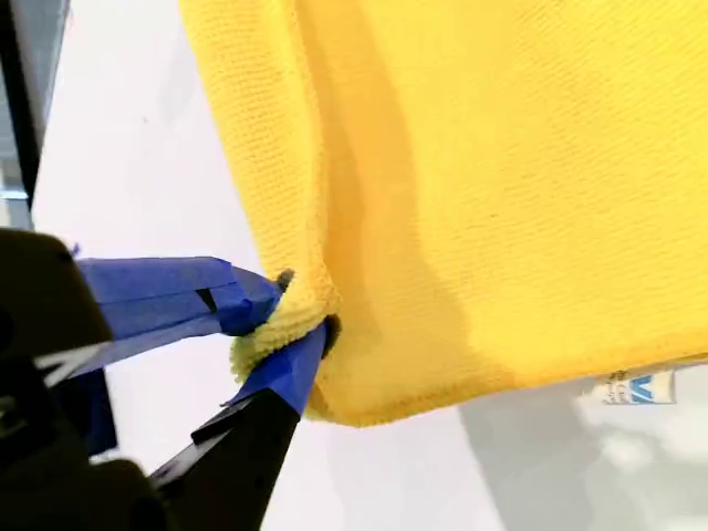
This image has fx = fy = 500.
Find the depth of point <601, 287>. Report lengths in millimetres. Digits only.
137
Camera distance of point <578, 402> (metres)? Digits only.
0.166
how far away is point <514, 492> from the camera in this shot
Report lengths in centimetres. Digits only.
18.5
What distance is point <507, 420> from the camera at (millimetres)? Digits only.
186
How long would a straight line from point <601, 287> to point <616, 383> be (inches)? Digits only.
1.5
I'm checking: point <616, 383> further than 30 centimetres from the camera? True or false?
False.
